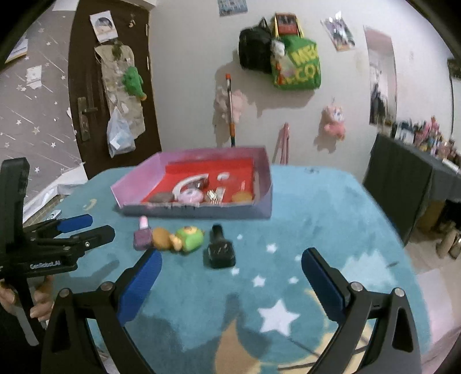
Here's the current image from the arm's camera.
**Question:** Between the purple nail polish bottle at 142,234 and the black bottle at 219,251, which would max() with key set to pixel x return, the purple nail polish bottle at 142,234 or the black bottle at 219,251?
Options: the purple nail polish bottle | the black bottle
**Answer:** the black bottle

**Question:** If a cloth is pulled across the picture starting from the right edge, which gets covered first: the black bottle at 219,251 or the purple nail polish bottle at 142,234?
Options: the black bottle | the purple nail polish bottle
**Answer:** the black bottle

